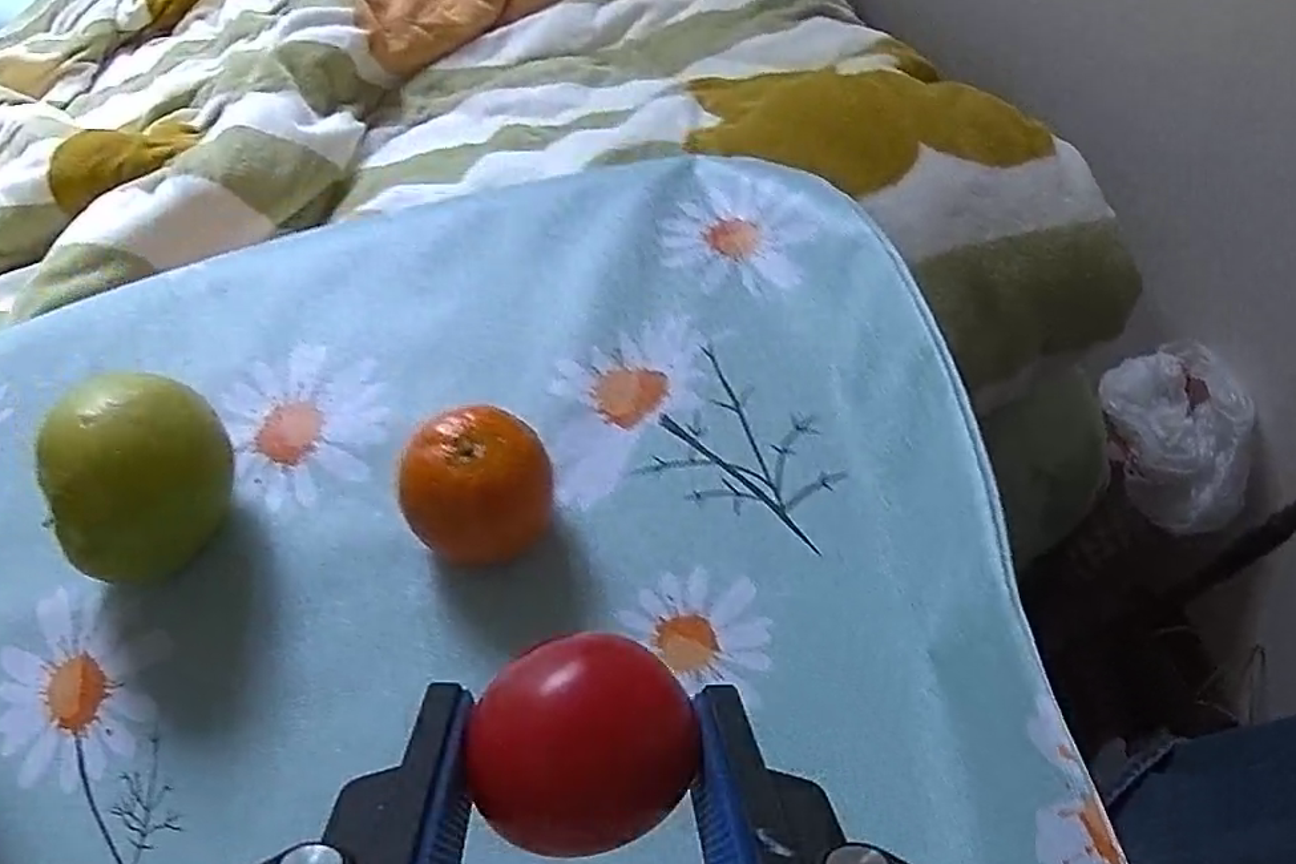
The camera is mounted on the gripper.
Query: If a camera held a short fixed distance away must tile images to capture a whole object, which of the green apple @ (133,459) or the plastic bag @ (1182,418) would need more tiles?
Result: the plastic bag
Query: Holding which one near the lens would still let the robot see more of the scene, the green apple or the plastic bag @ (1182,418)?
Result: the green apple
Query: Starting from the centre of the picture, which direction leads toward the green apple, left or right?
Result: left
Query: In a frame centered on the green apple with image x pointing right, is the x coordinate of the red tomato @ (584,735) positive or negative?
Result: positive
Query: To spot the plastic bag @ (1182,418) near the beginning of an edge-to-edge sweep of the photo, should the sweep begin at the left or right edge?
Result: right
